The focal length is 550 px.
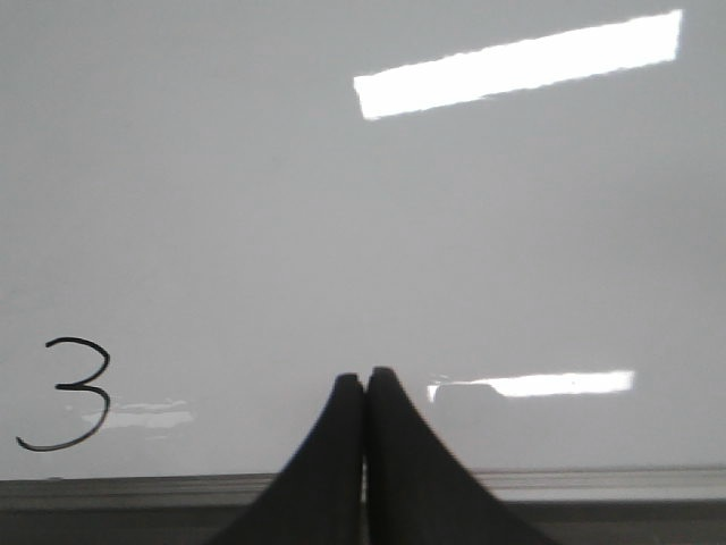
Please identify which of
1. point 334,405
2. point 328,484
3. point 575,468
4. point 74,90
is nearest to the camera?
point 328,484

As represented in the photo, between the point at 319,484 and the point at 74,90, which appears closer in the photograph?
the point at 319,484

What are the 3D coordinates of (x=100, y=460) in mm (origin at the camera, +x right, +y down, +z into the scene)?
(-171, 128, 359)

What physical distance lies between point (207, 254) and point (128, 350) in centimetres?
8.1

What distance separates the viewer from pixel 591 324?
1.055 ft

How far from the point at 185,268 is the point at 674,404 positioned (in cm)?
30.8

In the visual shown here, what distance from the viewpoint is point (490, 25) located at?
14.46 inches

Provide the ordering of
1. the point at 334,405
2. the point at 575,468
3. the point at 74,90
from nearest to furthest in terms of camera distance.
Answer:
the point at 334,405 → the point at 575,468 → the point at 74,90

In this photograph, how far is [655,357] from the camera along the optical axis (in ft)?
1.026

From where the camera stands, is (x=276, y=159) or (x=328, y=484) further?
(x=276, y=159)

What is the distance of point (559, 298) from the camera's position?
0.328 metres

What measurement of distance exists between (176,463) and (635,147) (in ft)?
1.123

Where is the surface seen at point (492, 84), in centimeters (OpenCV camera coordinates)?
(8.1, -11.4, 36.1)

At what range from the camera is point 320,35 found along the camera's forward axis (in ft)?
1.282

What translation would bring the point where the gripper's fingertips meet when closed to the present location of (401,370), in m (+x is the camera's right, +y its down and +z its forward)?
(0.019, 0.035, 0.218)

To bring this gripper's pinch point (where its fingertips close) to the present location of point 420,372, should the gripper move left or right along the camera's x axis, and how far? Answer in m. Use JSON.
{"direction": "right", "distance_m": 0.031}

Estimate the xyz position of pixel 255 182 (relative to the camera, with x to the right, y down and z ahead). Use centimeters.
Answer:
(-7.7, -5.4, 38.0)

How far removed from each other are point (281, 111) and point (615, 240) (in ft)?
0.762

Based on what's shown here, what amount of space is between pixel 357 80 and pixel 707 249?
23.9cm

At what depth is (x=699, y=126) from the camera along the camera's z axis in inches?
13.11

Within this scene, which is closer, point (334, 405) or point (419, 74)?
point (334, 405)

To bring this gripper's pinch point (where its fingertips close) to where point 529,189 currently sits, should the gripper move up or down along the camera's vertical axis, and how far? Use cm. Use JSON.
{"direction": "up", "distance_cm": 7.6}

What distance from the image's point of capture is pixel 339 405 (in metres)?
0.098

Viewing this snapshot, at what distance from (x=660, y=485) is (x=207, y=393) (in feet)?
0.875

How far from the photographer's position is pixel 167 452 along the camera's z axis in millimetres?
352

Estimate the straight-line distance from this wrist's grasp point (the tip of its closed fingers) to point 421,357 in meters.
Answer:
0.221

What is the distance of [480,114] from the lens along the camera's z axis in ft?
1.179
